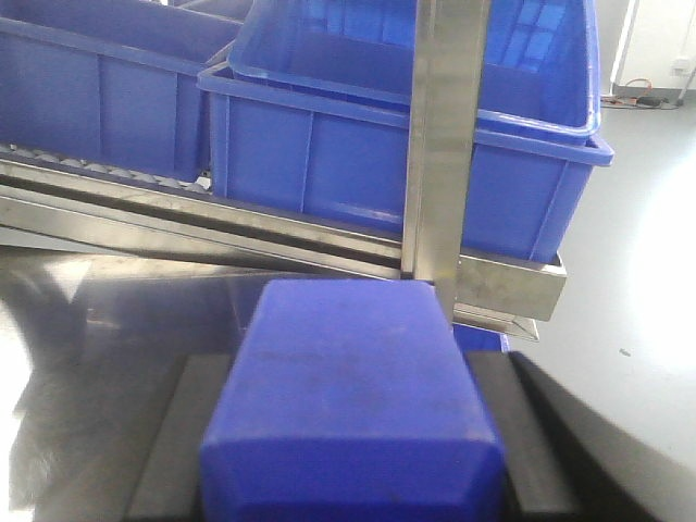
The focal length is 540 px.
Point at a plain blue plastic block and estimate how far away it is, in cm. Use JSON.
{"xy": [351, 418], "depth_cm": 7.8}
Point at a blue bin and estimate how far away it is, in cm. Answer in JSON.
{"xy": [98, 73], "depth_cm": 68.8}
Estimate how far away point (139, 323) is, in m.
0.541
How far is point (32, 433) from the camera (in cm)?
41.7
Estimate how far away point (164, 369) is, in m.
0.482
